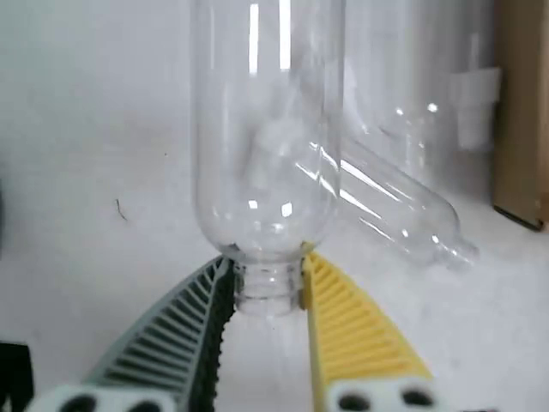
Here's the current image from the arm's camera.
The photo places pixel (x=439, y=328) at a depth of twenty-four centimetres.
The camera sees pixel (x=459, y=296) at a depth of twenty-four centimetres.
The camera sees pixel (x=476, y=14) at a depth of twenty centimetres.
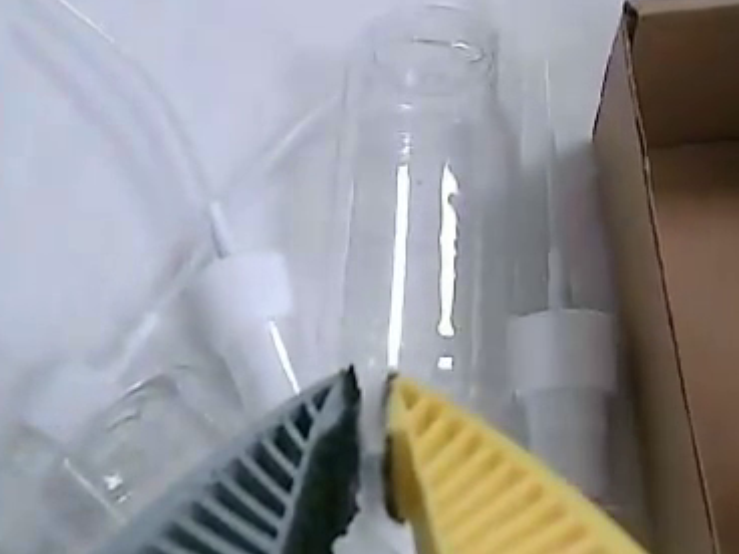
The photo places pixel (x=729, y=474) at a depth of twenty centimetres.
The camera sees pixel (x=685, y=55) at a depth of twenty centimetres.
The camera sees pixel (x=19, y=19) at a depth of twenty-seven centimetres.
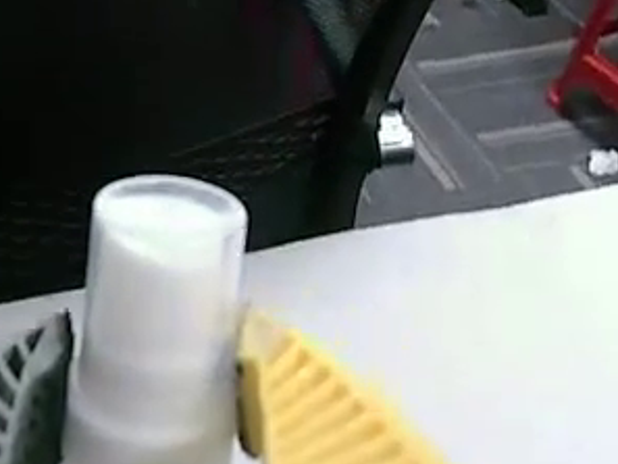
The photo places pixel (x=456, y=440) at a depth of forty centimetres.
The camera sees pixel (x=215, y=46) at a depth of fifty-five centimetres.
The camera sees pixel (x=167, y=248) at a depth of eleven centimetres.
